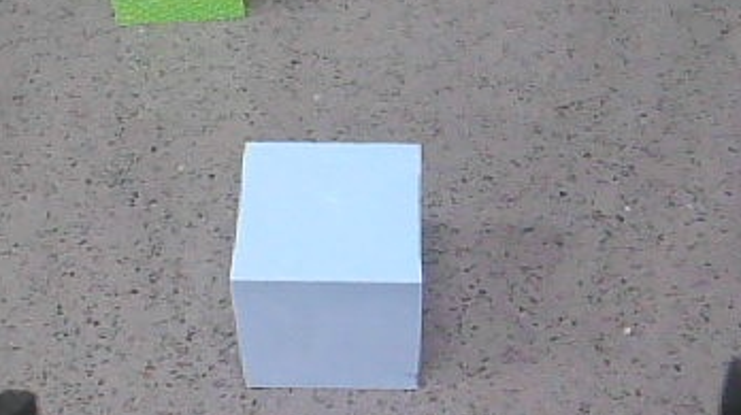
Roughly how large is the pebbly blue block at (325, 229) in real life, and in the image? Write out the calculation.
Real span ≈ 8.3 cm
Edge pixels: (325, 143), (325, 386)
Apparent span = 386 − 143 = 243 px
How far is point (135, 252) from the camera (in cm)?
40.4
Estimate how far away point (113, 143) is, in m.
0.445
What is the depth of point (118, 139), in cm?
44.7
